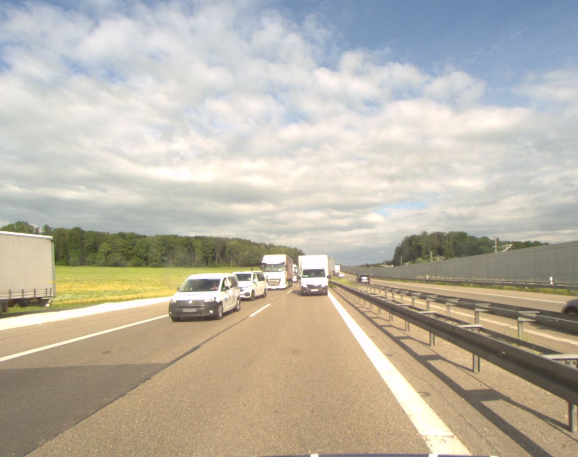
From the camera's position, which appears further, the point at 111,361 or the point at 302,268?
the point at 302,268

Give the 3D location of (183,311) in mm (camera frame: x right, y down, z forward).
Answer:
(-3609, 2921, 12261)

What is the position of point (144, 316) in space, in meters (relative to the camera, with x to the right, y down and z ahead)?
(-6.52, 4.10, 16.19)

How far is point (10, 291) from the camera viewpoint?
56.4 ft

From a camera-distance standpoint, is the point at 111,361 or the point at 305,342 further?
the point at 305,342

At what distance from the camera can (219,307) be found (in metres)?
12.9

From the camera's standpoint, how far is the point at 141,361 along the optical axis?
280 inches

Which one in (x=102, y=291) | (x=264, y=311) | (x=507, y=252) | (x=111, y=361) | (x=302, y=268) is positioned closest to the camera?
(x=111, y=361)

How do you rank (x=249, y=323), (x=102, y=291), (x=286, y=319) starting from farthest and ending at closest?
1. (x=102, y=291)
2. (x=286, y=319)
3. (x=249, y=323)

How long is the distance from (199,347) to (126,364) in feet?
5.88

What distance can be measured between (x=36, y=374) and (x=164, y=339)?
3352 millimetres

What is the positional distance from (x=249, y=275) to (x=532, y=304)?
55.1ft

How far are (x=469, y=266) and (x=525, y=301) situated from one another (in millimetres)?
36083

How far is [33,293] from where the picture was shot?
1812cm

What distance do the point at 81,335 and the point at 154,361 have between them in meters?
5.48

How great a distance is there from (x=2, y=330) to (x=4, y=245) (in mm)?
5360

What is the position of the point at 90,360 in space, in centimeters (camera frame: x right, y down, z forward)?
(-421, 284, 752)

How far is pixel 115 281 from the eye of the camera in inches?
3148

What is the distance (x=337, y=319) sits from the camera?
40.7ft

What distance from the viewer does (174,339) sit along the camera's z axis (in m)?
9.71

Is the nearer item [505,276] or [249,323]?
[249,323]

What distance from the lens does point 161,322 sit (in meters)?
13.8

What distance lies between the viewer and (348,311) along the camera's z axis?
14.9m
